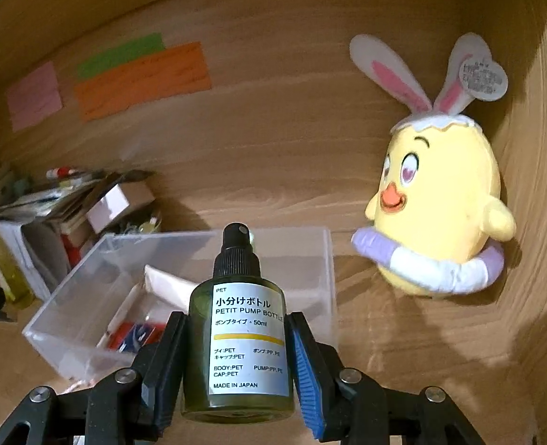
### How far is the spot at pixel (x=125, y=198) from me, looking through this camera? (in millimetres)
329 mm.

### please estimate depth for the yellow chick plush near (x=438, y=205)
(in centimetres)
21.1 cm.

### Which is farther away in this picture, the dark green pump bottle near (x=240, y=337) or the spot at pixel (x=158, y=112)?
The spot at pixel (x=158, y=112).

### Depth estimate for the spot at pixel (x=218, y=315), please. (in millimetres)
91 mm.

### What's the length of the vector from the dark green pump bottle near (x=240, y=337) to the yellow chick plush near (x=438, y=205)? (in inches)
7.8 in.

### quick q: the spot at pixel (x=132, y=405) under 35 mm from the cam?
Nope.

